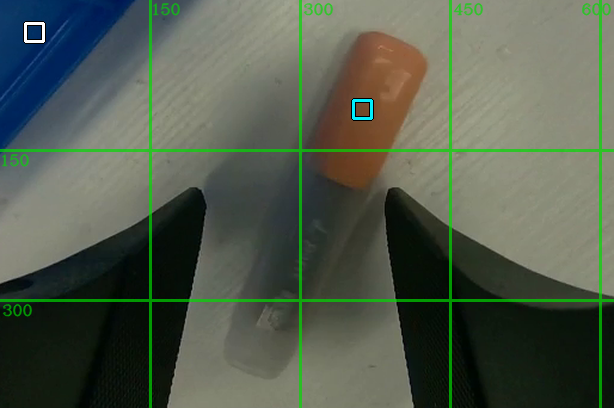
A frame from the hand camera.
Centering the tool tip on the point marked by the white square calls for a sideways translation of 6 cm to the left.
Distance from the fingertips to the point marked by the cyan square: 4 cm.
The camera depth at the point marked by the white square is 11 cm.
